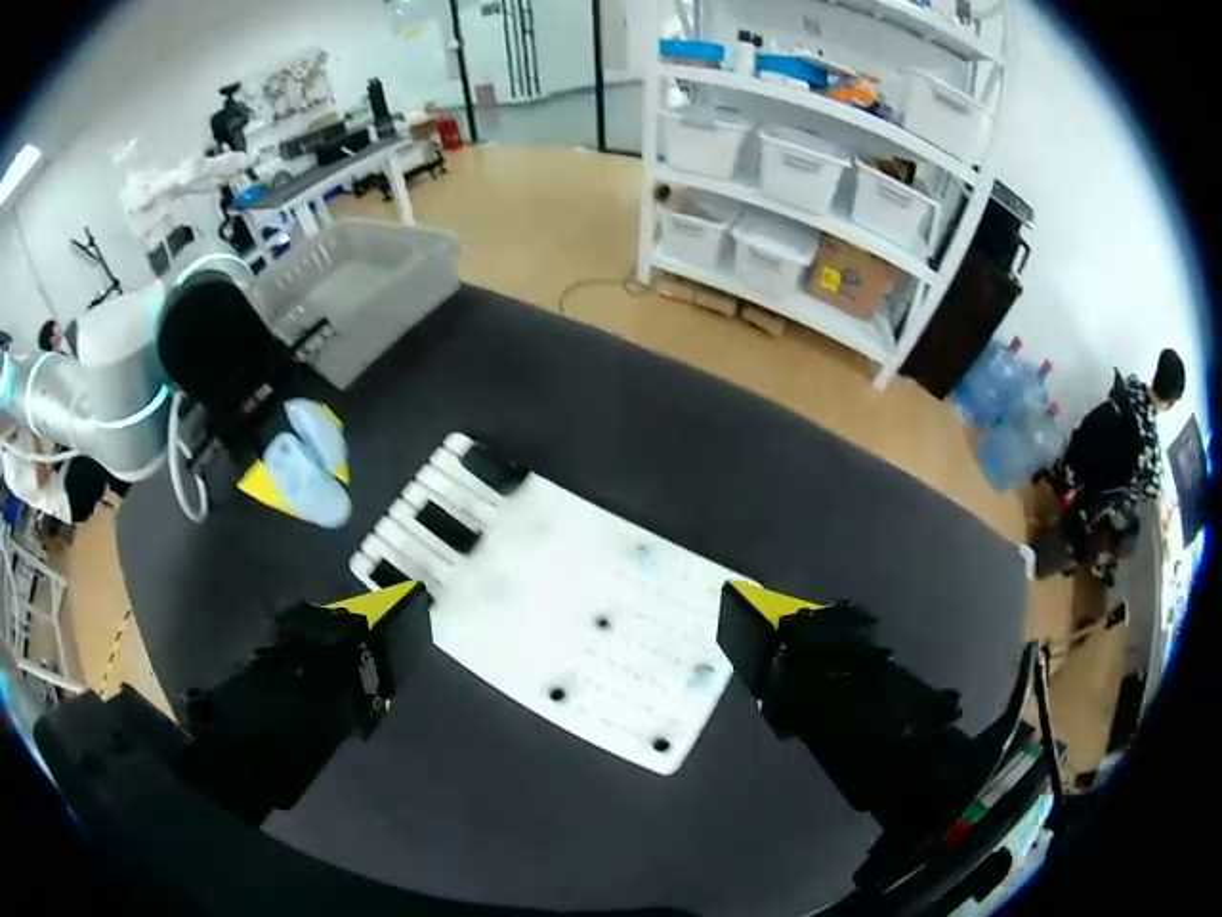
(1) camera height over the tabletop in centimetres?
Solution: 29.8 cm.
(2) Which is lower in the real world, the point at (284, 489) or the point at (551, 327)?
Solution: The point at (551, 327).
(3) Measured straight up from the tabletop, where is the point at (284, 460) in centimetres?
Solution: 17.0 cm.
